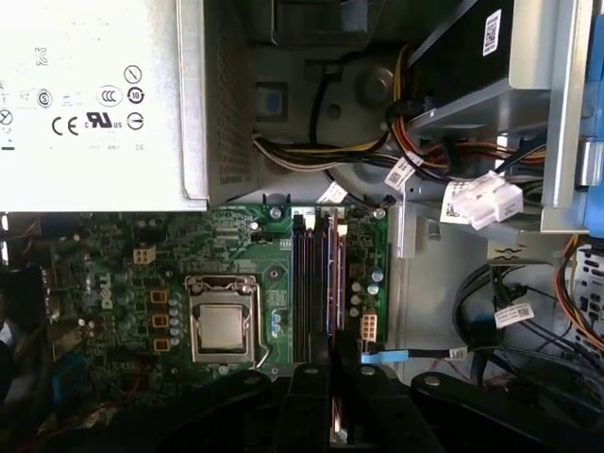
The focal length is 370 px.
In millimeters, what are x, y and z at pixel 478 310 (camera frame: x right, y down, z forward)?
(138, 63, 293)

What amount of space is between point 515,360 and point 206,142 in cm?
28.7

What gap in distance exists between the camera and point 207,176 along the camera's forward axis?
0.380 feet

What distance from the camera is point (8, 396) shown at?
0.19m

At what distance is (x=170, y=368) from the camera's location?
0.28m

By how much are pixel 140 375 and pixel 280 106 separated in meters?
0.22

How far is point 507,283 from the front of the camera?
11.34 inches

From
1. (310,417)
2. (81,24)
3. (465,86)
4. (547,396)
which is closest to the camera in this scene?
(310,417)

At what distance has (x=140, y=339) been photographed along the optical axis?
0.895 ft

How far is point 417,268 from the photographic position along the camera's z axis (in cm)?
28.5

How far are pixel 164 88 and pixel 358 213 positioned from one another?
171 mm

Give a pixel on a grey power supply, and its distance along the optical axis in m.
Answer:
[95,94], 0.111 m

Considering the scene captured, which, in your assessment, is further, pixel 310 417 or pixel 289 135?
pixel 289 135

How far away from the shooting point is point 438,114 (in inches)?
6.80

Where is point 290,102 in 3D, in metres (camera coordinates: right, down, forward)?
(-0.009, -0.089, 0.258)

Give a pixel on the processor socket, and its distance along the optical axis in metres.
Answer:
[222,326], 0.267 metres

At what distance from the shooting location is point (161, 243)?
0.26 metres

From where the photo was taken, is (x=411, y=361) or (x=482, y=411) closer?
(x=482, y=411)

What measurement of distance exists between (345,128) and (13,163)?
197 mm
